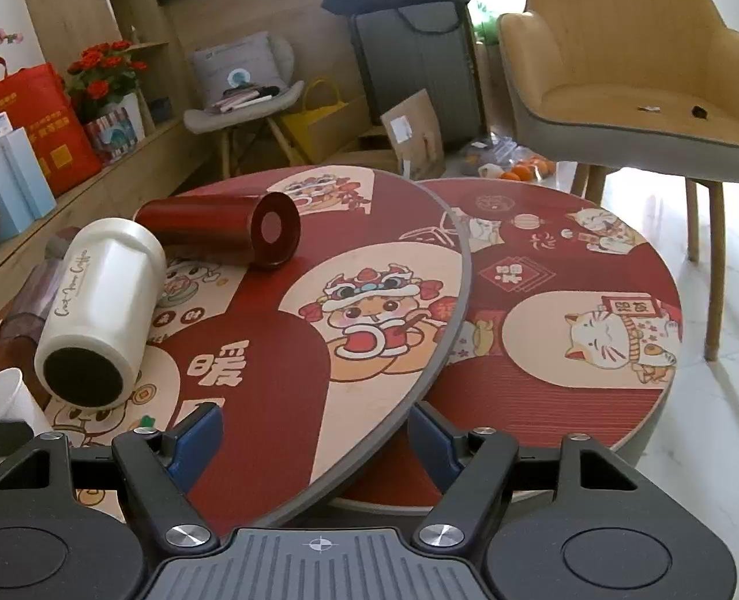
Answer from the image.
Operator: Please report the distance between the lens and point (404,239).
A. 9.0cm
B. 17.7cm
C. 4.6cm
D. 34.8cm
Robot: D. 34.8cm
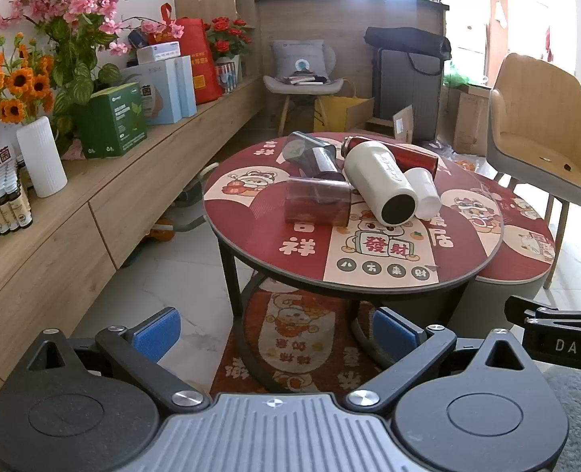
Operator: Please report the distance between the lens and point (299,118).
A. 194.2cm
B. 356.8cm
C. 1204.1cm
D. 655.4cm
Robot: A. 194.2cm
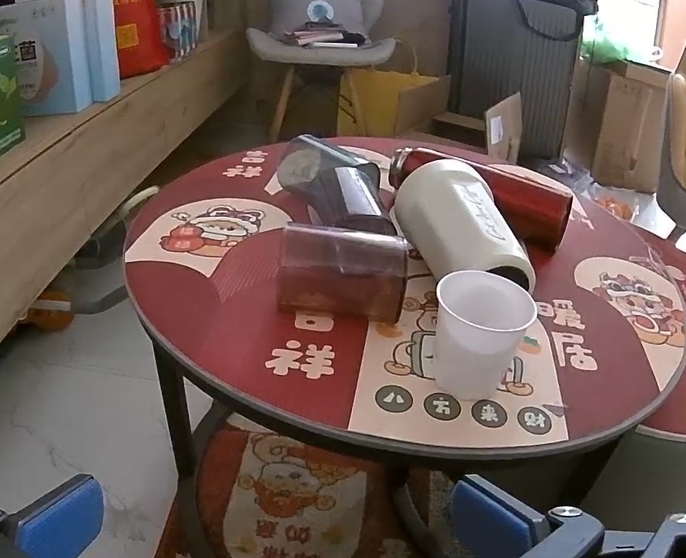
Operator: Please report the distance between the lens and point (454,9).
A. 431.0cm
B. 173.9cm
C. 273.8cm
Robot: B. 173.9cm
